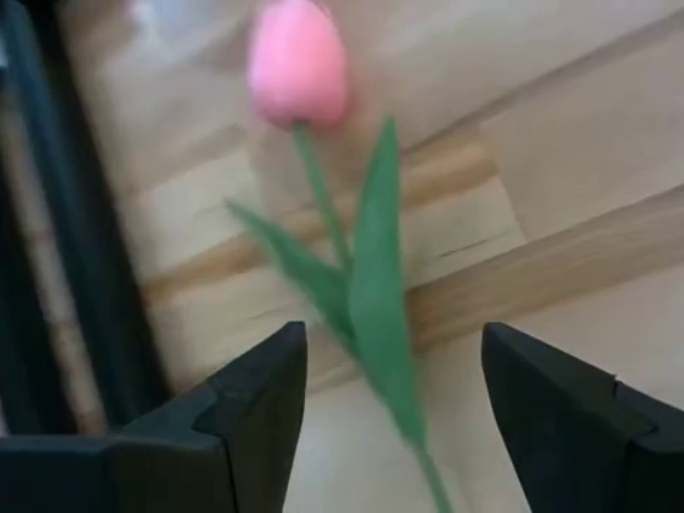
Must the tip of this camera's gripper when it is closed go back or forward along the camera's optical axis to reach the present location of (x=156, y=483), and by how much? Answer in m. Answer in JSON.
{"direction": "back", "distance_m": 0.066}

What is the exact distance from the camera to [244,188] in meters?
0.18

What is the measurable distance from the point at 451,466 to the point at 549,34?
147 mm

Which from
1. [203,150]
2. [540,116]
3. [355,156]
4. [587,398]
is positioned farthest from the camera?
[203,150]

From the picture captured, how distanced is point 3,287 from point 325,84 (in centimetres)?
16.4

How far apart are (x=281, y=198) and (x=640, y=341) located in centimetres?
13.0

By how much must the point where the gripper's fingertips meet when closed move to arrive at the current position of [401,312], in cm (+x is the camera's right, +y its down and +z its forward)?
(0.5, -0.3, 3.4)

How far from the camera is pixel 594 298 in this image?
0.465 feet

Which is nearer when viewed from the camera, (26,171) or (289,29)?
(289,29)

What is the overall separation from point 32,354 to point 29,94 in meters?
0.11

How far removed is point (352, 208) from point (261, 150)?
0.04 m

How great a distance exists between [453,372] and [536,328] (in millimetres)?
31

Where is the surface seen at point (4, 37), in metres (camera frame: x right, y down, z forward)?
(-0.144, -0.093, 0.200)

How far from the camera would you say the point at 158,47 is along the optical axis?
198 mm

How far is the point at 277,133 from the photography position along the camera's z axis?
0.18 meters

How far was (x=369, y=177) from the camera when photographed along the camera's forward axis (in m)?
0.15

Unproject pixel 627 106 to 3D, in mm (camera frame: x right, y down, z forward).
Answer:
(88, -47, 140)

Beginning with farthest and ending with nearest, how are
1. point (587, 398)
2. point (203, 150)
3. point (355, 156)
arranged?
point (203, 150), point (355, 156), point (587, 398)

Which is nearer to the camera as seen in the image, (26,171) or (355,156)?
(355,156)

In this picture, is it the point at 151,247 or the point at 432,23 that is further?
the point at 151,247

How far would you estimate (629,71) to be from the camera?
140 mm

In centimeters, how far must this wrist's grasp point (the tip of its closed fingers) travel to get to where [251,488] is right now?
5.0

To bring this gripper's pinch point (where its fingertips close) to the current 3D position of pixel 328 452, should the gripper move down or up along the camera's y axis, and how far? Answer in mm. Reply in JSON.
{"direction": "down", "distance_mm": 52}

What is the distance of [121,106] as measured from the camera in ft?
0.67

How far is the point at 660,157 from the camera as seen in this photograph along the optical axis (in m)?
0.14

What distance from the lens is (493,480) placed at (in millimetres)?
150

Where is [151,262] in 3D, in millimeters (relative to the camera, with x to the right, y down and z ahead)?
(-80, 3, 197)
